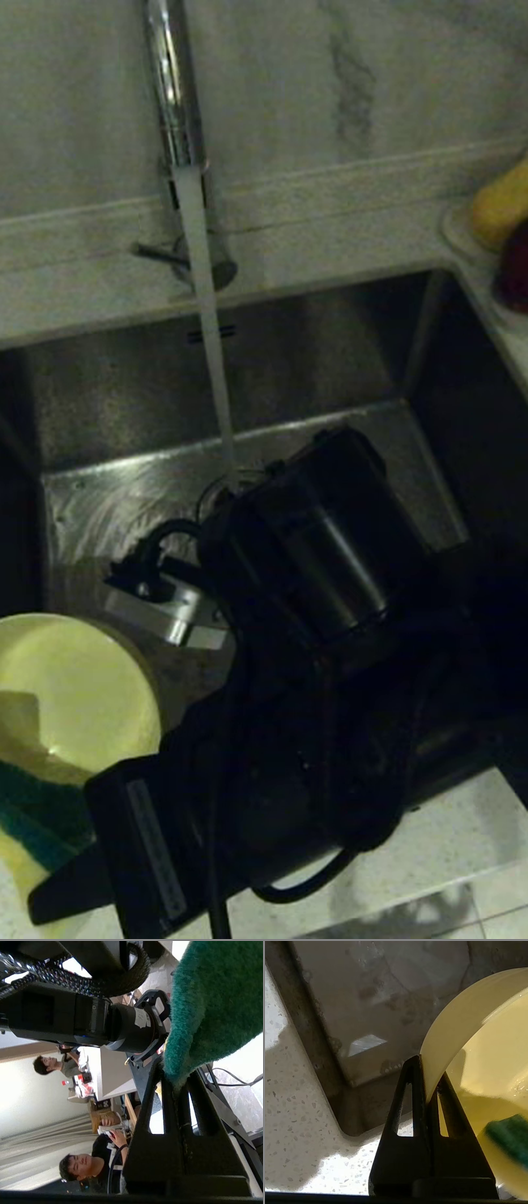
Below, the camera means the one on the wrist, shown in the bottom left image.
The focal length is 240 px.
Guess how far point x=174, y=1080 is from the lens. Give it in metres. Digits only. 0.11
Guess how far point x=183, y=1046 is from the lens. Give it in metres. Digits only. 0.10
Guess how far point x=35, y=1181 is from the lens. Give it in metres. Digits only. 3.89
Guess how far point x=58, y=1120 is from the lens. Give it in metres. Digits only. 4.59
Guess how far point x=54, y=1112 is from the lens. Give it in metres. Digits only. 4.43
